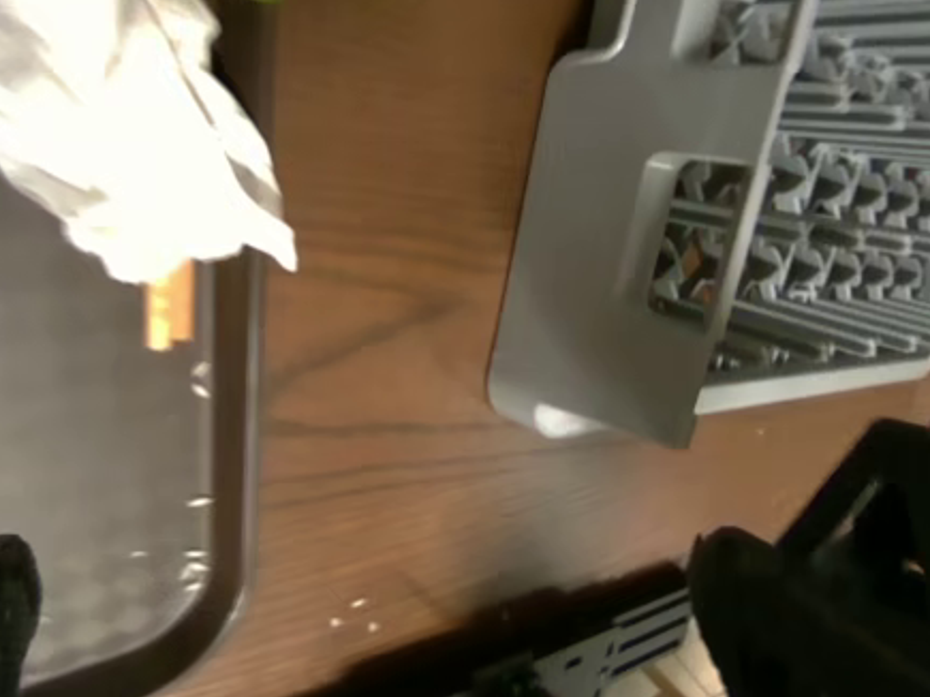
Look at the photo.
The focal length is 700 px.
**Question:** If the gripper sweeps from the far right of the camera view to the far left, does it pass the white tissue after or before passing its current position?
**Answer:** after

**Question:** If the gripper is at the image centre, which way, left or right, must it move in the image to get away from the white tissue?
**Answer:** right

